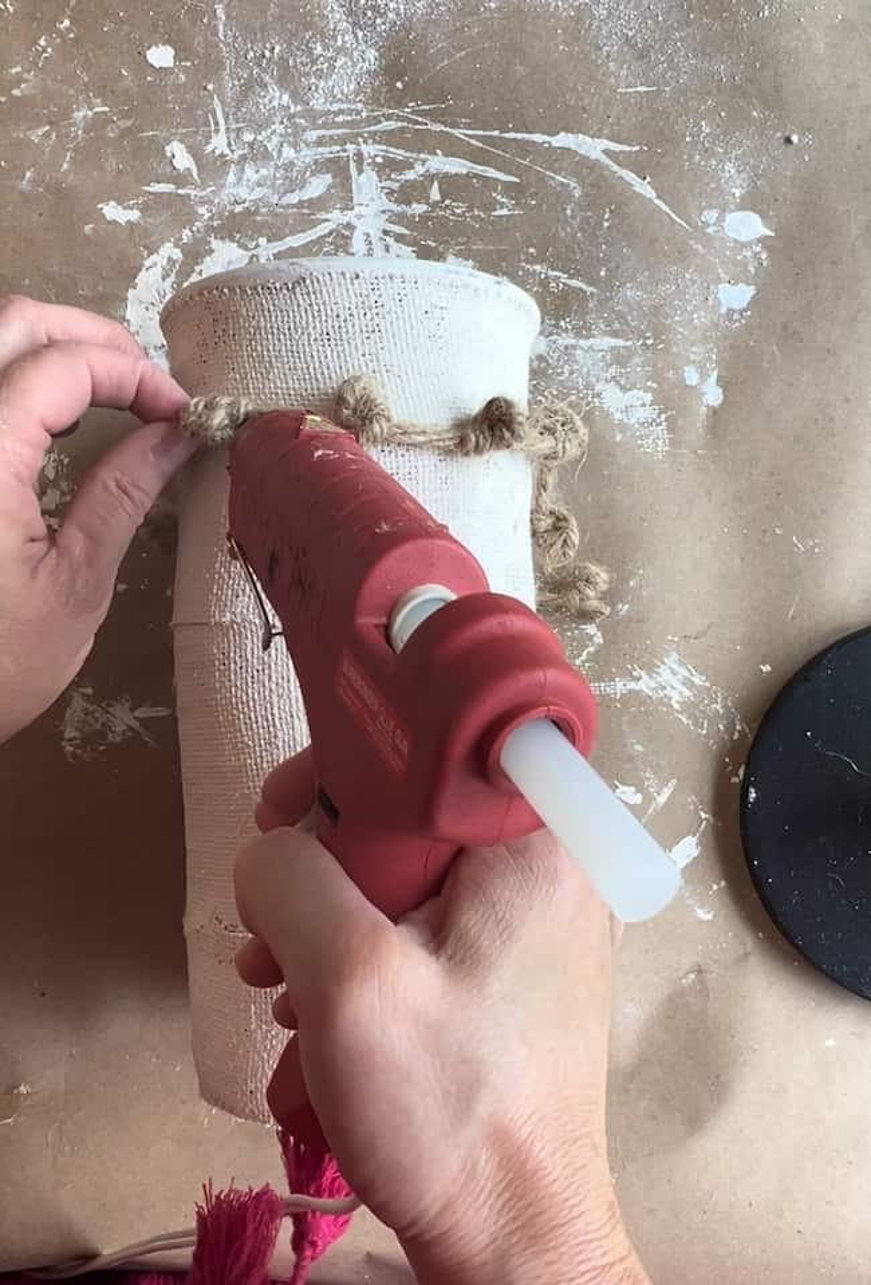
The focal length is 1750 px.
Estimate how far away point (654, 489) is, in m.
0.597
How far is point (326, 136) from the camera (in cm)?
58.7
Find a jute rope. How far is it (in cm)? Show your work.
Position in the image: (466, 436)
Opposite edges: (193, 399), (607, 572)
Apparent size = √((607 − 193)² + (572 − 399)²) = 449 px
Real size ≈ 13.1 cm
Distance = focal length × real size / apparent size = 1750 × 13.1 / 449 = 51.1 cm
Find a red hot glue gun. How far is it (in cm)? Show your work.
Position in the image: (418, 681)
Opposite edges: (245, 428), (623, 918)
Apparent size = √((623 − 245)² + (918 − 428)²) = 619 px
Real size ≈ 13.8 cm
Distance = focal length × real size / apparent size = 1750 × 13.8 / 619 = 39.0 cm
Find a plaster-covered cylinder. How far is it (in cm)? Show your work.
Position in the image: (216, 607)
Opposite edges: (203, 1090), (390, 259)
Apparent size = √((390 − 203)² + (1090 − 259)²) = 852 px
Real size ≈ 24.6 cm
Distance = focal length × real size / apparent size = 1750 × 24.6 / 852 = 50.5 cm
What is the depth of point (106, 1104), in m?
0.580
